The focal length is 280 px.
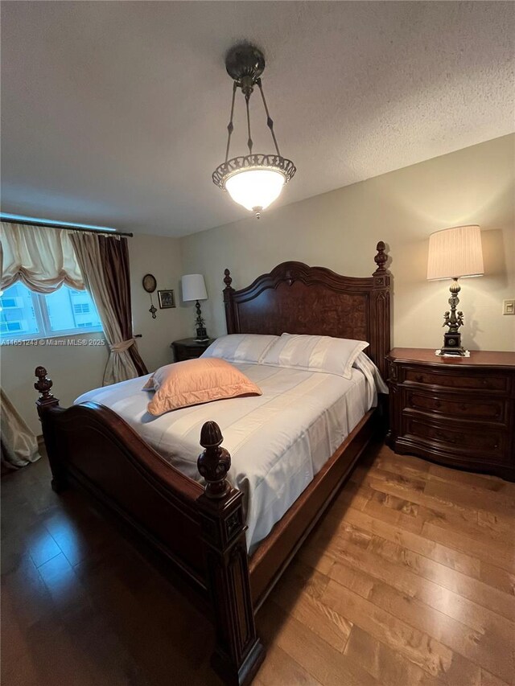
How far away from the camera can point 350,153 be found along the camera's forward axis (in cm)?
196

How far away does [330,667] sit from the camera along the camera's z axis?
1014mm

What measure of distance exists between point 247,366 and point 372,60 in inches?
83.9

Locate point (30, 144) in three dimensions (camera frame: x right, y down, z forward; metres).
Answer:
(-1.30, -1.14, 1.58)

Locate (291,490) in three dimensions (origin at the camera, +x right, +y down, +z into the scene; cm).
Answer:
(16, 69, 130)

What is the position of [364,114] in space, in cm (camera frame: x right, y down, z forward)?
(60, -128, 154)

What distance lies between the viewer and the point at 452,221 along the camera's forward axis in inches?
84.0

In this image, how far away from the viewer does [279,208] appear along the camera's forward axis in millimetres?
3014

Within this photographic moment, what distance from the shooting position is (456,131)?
1.79m

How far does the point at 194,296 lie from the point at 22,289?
1762mm

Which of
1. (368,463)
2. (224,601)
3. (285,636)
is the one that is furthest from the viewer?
(368,463)

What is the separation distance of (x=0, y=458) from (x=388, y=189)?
410 centimetres

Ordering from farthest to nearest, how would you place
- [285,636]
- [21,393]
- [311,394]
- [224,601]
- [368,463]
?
[21,393] → [368,463] → [311,394] → [285,636] → [224,601]

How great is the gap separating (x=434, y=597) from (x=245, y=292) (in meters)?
2.89

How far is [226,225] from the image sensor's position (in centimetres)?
350

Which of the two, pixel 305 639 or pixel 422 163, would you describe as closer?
pixel 305 639

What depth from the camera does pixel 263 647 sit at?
3.48ft

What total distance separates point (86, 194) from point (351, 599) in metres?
3.22

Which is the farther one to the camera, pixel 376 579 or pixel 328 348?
pixel 328 348

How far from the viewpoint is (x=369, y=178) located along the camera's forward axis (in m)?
2.43

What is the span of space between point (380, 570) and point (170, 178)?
2.83 meters

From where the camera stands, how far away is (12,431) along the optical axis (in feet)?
8.19

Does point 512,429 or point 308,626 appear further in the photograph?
point 512,429
